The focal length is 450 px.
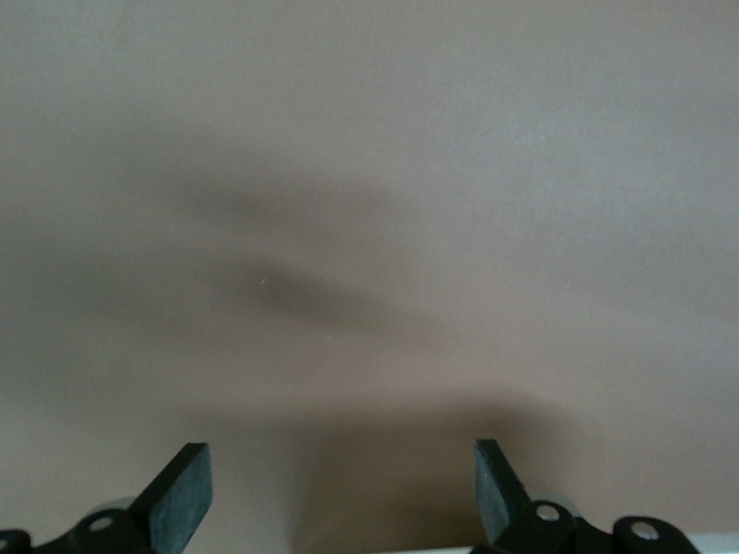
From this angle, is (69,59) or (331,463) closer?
(69,59)

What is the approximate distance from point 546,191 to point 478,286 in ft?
0.259

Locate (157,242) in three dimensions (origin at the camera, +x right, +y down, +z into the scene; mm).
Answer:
(-154, -28, 319)

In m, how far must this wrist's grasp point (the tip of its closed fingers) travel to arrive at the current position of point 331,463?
0.215

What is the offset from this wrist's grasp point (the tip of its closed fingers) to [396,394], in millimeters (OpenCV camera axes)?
(28, 24, 178)

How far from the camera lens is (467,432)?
34.9 cm

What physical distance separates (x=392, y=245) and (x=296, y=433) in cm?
16.9

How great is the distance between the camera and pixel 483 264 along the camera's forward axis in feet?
1.030

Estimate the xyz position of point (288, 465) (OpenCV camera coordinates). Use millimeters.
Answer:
(-69, 150, 363)

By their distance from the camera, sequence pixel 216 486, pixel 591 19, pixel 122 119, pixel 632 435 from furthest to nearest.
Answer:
pixel 216 486
pixel 632 435
pixel 122 119
pixel 591 19

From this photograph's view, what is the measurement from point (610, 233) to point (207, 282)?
11.25 inches

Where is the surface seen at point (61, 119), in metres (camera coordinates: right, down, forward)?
(-0.210, -0.110, 0.300)

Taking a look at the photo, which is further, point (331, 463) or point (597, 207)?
point (331, 463)

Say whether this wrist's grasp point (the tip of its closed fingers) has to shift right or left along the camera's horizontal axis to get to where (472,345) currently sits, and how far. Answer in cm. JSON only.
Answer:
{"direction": "right", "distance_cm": 8.4}

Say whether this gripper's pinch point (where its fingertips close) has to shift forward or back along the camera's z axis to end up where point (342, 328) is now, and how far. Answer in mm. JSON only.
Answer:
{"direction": "forward", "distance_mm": 166}

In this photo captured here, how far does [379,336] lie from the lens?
0.331m

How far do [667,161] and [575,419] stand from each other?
0.196 meters

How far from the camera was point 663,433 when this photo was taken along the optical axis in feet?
1.122

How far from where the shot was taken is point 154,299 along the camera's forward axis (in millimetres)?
331

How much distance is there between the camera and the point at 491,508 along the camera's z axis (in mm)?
129

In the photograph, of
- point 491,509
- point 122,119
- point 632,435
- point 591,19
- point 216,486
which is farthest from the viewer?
point 216,486

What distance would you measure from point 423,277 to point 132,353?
9.06 inches

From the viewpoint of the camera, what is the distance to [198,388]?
1.143ft

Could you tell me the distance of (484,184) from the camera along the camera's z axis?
0.299 metres

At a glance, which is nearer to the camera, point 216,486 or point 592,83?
point 592,83

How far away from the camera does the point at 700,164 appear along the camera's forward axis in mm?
290

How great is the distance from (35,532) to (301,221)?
37.0cm
